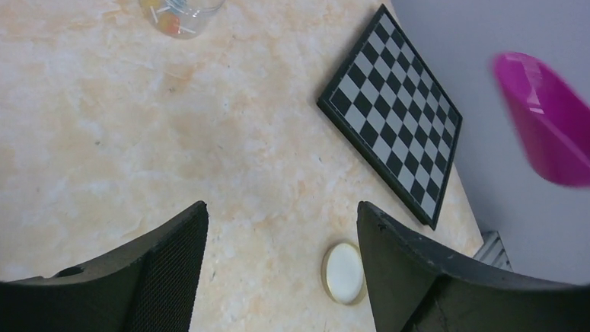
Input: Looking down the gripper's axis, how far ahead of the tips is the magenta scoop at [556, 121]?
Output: 7.7 centimetres.
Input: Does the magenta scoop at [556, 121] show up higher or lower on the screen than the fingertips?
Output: Higher.
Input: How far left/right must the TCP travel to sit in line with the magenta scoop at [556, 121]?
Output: 17.7 centimetres to the right.
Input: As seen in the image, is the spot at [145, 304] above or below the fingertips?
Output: Below.
